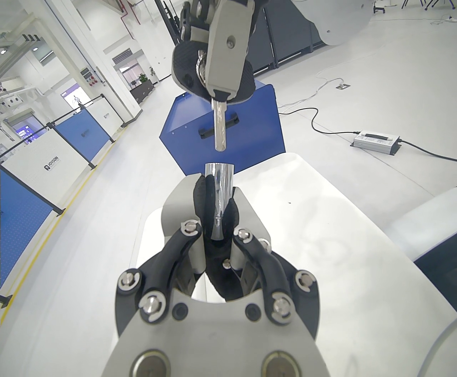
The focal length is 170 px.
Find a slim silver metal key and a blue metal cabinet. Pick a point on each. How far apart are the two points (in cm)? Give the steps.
Slim silver metal key: pixel (220, 125), depth ≈ 11.7 cm
Blue metal cabinet: pixel (185, 123), depth ≈ 62.3 cm
Difference in the image plane ≈ 23.8 cm
Depth difference = 62.3 - 11.7 = 50.6 cm
Straight-line distance = √(difference in the image plane² + depth difference²) = √(23.8² + 50.6²) = 55.9 cm
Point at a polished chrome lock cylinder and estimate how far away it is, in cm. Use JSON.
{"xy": [217, 193], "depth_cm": 10.9}
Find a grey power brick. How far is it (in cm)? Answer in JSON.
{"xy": [376, 140], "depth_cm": 115.9}
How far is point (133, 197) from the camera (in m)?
2.14
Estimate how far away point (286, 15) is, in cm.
300.0
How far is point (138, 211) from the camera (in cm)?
186.7
